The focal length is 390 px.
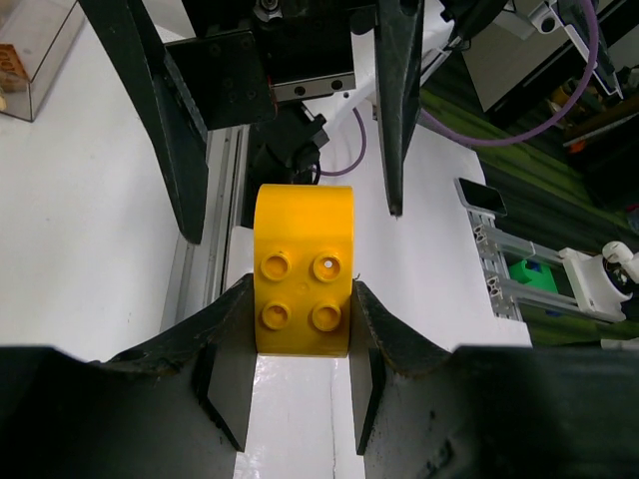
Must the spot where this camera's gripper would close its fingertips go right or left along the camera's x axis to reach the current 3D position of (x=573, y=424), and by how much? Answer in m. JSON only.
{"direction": "right", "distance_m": 0.029}

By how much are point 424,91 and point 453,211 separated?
7.981ft

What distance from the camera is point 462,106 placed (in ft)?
10.427

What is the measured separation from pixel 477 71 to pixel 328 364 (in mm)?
4095

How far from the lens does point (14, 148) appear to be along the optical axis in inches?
17.21

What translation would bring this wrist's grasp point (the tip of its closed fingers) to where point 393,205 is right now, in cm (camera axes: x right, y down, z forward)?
(3.6, -3.2, 1.0)

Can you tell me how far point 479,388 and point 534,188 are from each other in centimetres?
356.5

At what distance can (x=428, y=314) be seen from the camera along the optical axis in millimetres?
643

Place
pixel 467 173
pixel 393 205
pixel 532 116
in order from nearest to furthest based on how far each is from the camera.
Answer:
pixel 393 205 → pixel 467 173 → pixel 532 116

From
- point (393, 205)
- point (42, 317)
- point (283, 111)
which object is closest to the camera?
point (393, 205)

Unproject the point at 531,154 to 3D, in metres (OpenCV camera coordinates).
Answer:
(1.863, -0.782, 3.415)

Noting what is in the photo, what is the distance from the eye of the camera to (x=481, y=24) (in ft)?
1.470

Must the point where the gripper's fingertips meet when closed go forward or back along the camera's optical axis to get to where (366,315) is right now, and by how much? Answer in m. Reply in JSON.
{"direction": "back", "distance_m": 0.045}

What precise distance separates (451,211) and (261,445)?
808mm

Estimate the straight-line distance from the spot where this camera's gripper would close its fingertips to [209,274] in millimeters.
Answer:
369

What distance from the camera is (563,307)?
852mm

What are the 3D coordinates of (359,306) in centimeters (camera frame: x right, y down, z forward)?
(1.2, 1.9, 11.6)

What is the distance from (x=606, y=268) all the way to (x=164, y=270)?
36.36 inches

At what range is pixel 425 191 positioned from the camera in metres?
0.804

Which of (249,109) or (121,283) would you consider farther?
(121,283)

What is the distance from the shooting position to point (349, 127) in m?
0.767

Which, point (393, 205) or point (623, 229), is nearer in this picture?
point (393, 205)

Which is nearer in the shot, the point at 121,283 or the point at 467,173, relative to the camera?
the point at 121,283

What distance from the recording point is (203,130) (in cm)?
20.1

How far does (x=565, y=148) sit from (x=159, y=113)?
4669 millimetres

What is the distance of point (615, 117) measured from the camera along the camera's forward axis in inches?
145.50

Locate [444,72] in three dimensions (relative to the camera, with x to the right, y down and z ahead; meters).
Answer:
(1.071, -1.461, 3.329)
